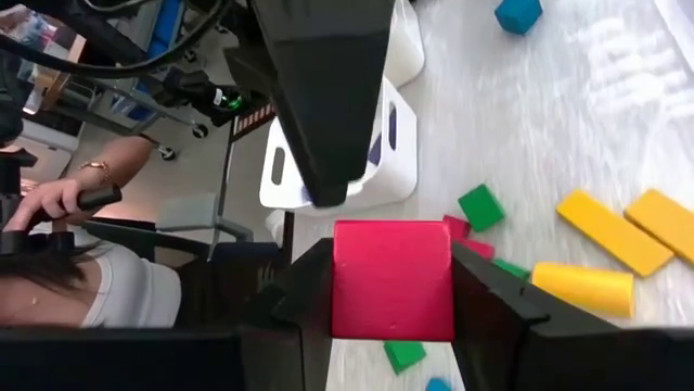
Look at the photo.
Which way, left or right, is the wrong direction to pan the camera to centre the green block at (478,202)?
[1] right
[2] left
[2]
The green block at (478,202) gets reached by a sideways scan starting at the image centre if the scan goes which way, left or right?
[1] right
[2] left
[1]
